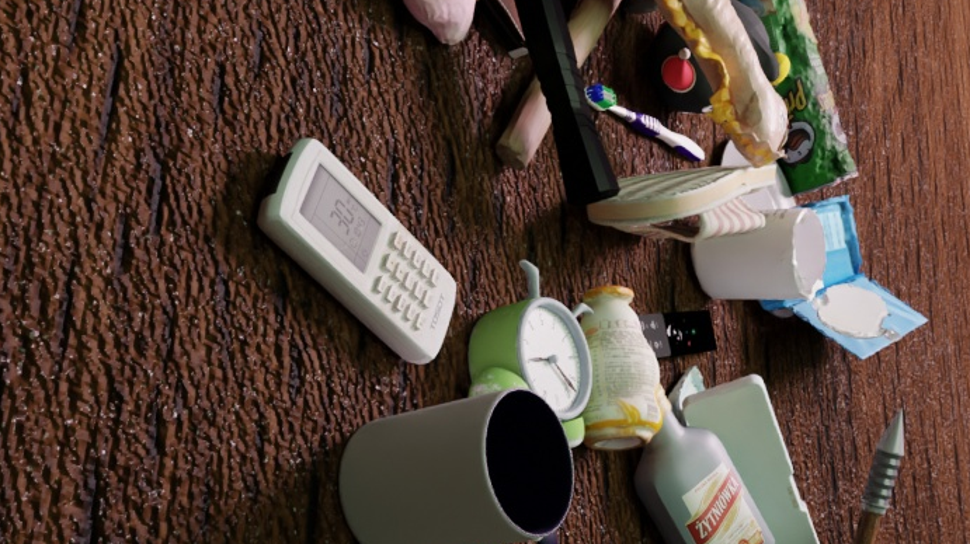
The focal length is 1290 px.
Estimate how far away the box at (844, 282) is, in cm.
124.4
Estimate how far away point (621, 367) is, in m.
0.85
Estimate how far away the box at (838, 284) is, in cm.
108.3
